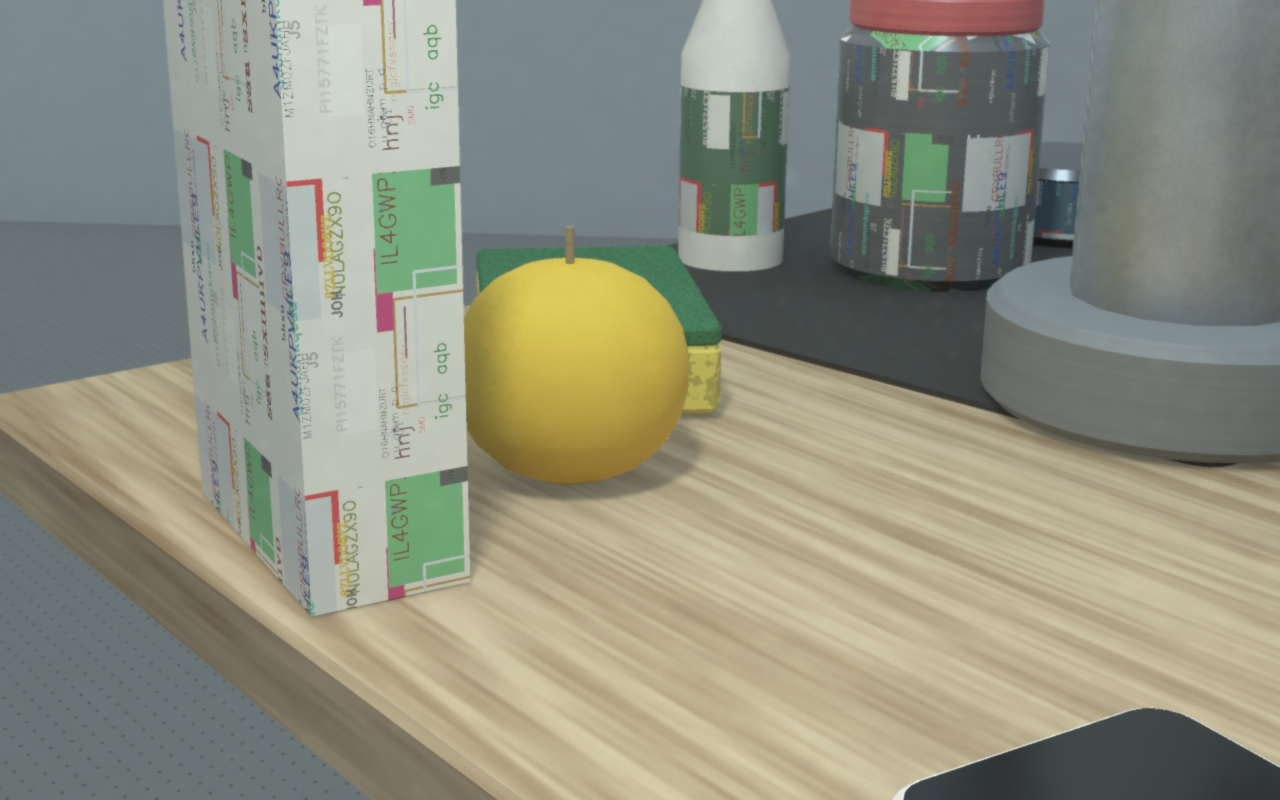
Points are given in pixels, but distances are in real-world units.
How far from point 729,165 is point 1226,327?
24.7cm

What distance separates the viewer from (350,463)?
0.379m

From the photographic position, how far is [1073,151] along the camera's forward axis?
77.9cm

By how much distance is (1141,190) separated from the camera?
491mm

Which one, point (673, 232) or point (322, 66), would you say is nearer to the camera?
point (322, 66)

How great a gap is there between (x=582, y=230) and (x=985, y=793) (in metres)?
3.577

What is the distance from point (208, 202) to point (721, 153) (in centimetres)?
31.2

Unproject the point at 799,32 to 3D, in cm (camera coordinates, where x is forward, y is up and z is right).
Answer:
(366.3, 81.0, 35.1)

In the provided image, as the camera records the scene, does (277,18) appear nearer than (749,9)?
Yes

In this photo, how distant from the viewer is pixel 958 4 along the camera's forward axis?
630 millimetres

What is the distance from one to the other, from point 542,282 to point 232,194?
3.59 inches

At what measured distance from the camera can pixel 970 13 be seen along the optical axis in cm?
63.1

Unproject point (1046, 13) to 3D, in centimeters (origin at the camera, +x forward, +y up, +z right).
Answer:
(360.8, 83.9, 88.2)

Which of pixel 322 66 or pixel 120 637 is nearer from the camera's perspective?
pixel 322 66

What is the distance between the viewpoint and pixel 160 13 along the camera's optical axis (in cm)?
376.5

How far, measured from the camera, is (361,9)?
0.351 meters

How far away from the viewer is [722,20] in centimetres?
67.2
